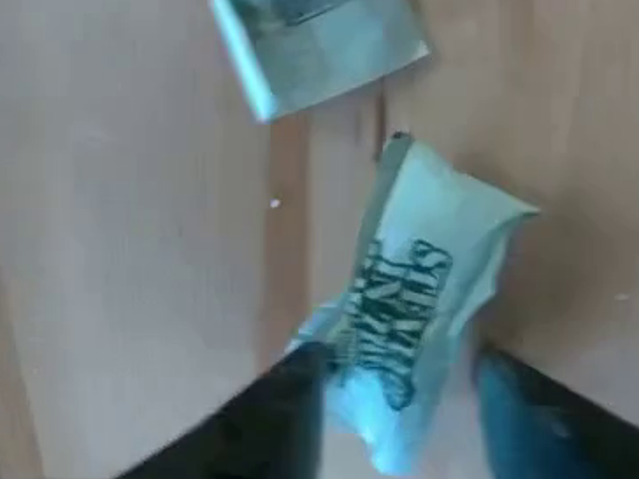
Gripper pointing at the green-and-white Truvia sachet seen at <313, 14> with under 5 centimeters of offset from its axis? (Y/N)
N.
